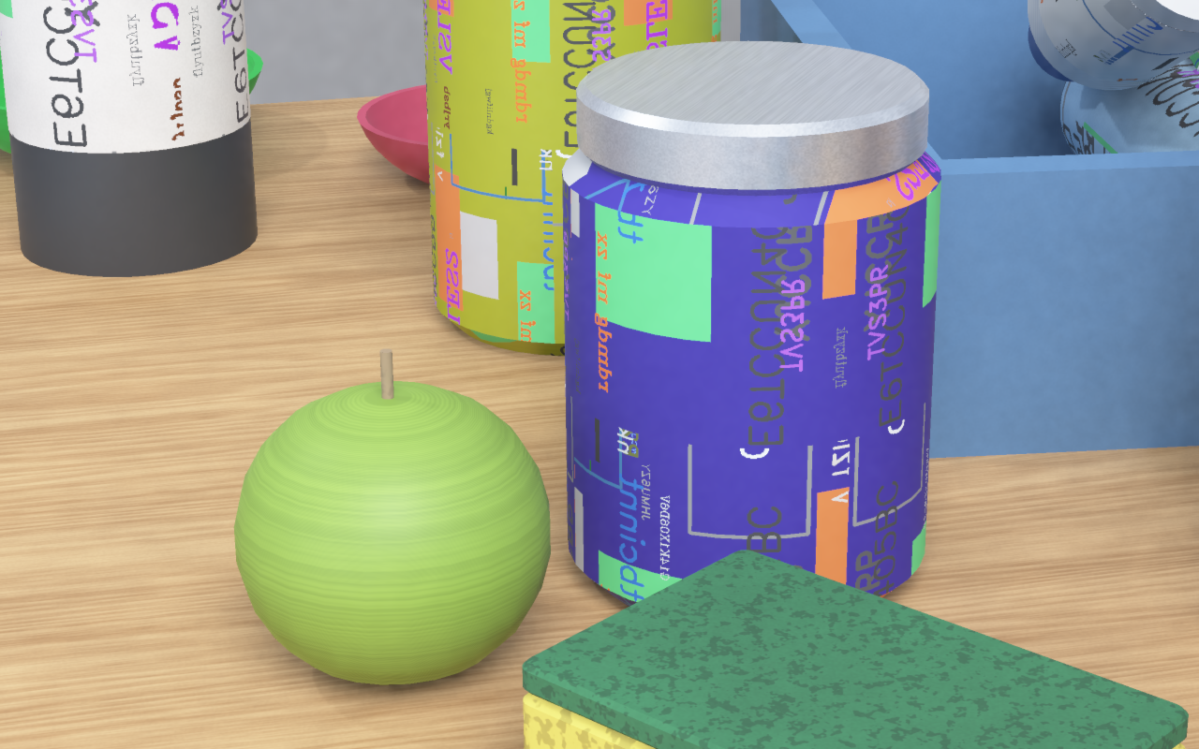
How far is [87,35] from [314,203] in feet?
0.40

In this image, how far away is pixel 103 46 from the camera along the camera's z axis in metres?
0.73

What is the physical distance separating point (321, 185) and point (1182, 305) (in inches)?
13.48

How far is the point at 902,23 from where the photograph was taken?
0.83 m

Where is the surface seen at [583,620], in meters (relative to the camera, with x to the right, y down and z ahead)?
(-0.004, 0.054, 0.538)

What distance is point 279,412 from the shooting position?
65.4cm

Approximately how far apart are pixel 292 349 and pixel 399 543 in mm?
229

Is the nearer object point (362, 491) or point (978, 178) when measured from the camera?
point (362, 491)

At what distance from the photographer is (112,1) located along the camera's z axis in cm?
72.8

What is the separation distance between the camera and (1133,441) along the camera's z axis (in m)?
0.62

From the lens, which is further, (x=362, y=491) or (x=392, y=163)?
(x=392, y=163)

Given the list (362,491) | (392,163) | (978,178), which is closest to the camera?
(362,491)

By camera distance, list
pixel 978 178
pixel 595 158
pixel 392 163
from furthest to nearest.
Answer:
pixel 392 163, pixel 978 178, pixel 595 158

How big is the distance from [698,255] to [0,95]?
48.1 centimetres

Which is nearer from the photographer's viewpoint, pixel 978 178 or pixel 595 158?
pixel 595 158

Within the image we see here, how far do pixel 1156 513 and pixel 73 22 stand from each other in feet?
1.16

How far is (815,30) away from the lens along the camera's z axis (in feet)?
2.42

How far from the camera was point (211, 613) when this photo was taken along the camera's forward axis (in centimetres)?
54.3

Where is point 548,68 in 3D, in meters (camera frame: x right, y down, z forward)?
(-0.014, -0.082, 0.655)

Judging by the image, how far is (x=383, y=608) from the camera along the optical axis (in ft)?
1.58

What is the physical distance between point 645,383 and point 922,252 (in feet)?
0.21

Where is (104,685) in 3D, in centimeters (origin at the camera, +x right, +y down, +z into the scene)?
(-10.4, 6.5, 51.2)

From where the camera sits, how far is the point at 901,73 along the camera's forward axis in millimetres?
528
